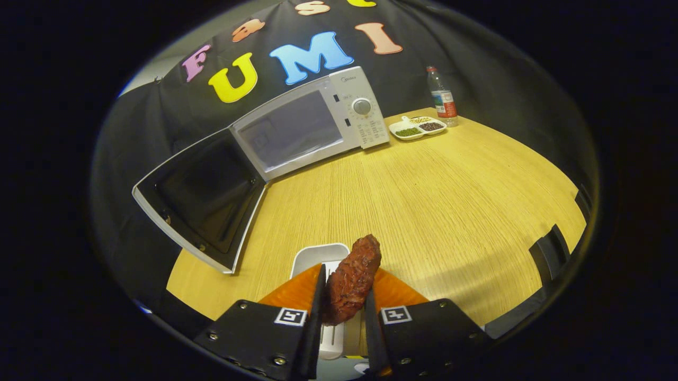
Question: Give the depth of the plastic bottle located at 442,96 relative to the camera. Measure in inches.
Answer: Around 13.0in.

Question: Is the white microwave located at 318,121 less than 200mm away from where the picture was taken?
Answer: nope

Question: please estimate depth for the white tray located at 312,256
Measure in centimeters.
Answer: About 20.9cm from the camera.

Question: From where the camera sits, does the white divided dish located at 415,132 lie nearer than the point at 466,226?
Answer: nope

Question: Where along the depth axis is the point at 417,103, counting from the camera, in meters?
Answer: Its depth is about 0.664m.

